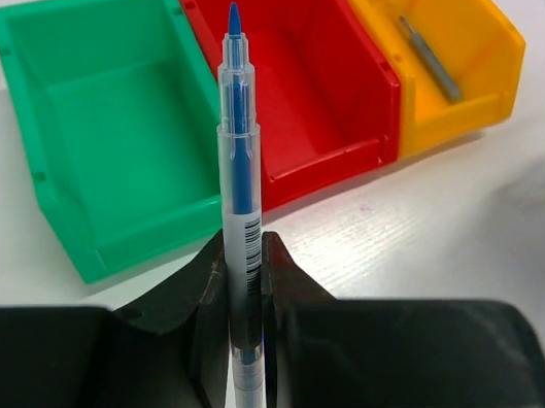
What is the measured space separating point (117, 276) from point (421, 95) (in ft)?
1.00

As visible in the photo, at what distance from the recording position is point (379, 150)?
0.30 metres

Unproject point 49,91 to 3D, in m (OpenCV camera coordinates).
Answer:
(-0.177, -0.090, 0.312)

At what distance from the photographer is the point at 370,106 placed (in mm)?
303

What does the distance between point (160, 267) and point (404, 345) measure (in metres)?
0.27

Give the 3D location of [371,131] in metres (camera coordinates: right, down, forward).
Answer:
(0.077, -0.057, 0.313)

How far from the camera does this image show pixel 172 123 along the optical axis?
323 mm

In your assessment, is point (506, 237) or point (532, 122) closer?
point (506, 237)

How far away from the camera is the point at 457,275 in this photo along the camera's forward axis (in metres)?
0.32

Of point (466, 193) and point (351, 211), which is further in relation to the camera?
point (466, 193)

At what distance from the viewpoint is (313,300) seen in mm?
84

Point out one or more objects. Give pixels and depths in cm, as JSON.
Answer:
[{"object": "blue pen", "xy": [238, 147], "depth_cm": 9.2}]

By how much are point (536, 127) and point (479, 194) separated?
103 millimetres

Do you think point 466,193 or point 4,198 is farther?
point 466,193

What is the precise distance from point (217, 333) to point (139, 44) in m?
0.29

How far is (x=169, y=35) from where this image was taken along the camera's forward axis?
0.29 m

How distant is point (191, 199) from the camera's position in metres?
0.31

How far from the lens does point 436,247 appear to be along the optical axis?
32.6 centimetres
